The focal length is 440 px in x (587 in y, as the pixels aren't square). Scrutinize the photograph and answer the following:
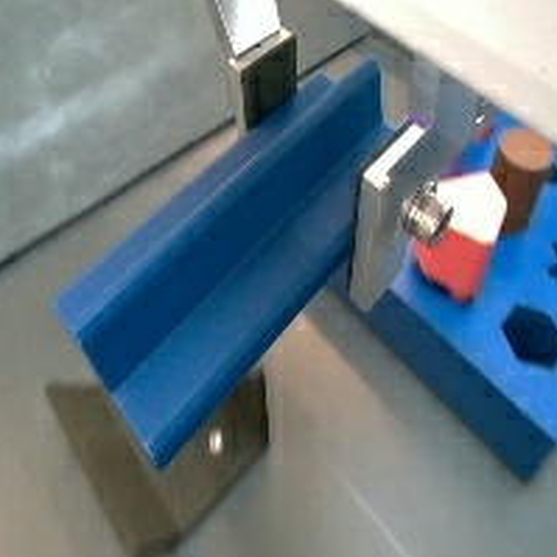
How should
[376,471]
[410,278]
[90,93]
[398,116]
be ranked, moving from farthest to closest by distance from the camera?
[398,116] > [90,93] > [410,278] > [376,471]

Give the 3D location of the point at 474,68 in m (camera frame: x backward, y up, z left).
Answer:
(-0.066, 0.024, -0.030)

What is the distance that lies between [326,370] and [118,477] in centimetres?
16.2

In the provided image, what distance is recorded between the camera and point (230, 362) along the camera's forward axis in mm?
104

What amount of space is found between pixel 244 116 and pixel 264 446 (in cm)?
22.3

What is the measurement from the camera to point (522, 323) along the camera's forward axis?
32.2cm

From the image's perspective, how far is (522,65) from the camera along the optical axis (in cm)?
6.0

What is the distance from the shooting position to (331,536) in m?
0.284

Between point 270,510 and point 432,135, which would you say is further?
point 270,510

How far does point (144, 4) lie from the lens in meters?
0.490

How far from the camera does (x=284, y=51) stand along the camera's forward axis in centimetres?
13.4

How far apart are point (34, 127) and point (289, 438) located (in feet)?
1.099

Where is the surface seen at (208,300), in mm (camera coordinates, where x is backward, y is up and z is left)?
(-114, -4, 18)

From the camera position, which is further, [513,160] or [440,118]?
[513,160]

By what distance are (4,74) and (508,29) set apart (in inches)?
19.07

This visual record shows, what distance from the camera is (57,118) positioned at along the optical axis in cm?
44.5

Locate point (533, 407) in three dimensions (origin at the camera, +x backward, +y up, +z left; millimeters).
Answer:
(-271, -62, -164)

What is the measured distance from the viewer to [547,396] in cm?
27.4

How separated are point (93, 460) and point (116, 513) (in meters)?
0.035

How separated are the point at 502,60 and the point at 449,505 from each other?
11.07 inches

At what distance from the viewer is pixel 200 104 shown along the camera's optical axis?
510 mm

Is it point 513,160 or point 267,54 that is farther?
point 513,160

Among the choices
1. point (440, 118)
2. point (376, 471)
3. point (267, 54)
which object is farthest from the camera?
point (376, 471)
